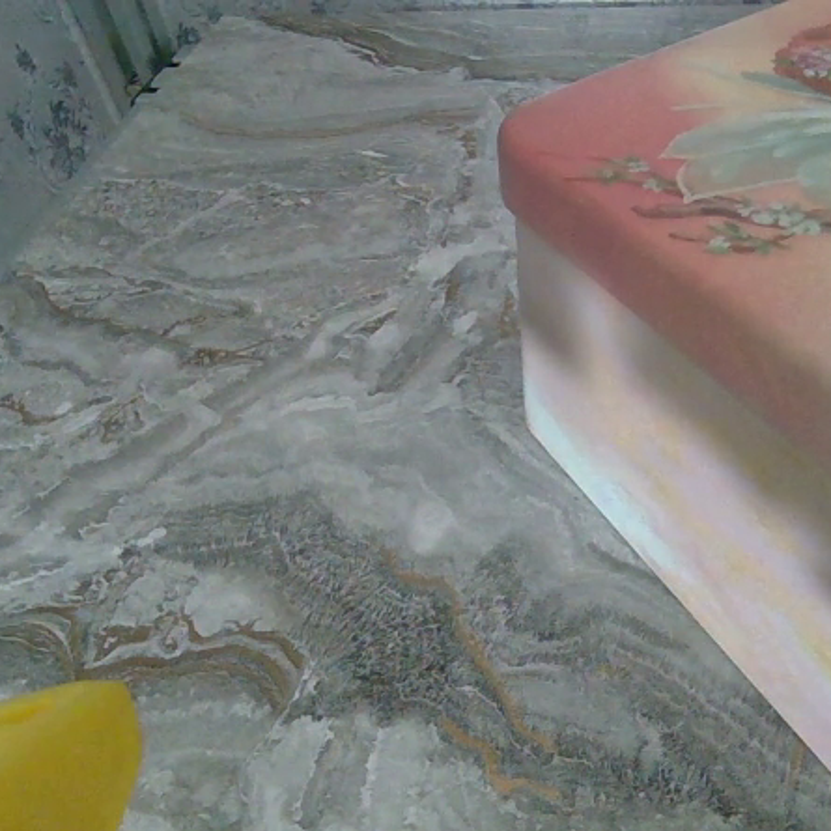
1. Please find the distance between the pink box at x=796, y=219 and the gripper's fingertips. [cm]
8.7 cm
